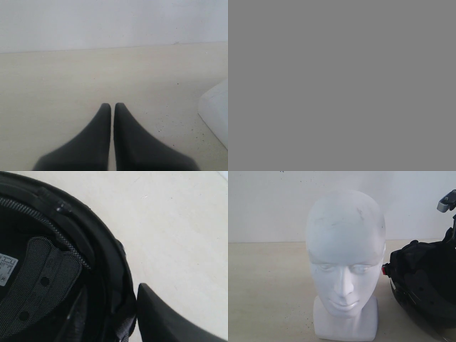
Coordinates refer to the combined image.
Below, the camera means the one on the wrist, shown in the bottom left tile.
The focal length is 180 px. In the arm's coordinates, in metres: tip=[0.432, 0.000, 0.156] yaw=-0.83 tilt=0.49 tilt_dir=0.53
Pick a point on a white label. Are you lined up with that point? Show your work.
White label: at (7, 269)
Spot straight below the gripper: (99, 280)
Error right in the picture ≈ -0.120 m
Error up in the picture ≈ 0.015 m
Picture right, in the arm's axes = (cos(yaw), sin(yaw)) = (cos(-0.83), sin(-0.83)) = (0.675, -0.738)
Picture up, in the arm's axes = (-sin(yaw), cos(yaw)) = (0.738, 0.675)
Move = error right × picture right + error up × picture up = -0.120 × (0.675, -0.738) + 0.015 × (0.738, 0.675) = (-0.070, 0.099) m
Goal = tip + move = (0.432, 0.000) + (-0.070, 0.099) = (0.362, 0.099) m
Distance to move = √((-0.070)² + 0.099²) = 0.121 m
Lined up (within 0.02 m)? 0.121 ≥ 0.02, so no
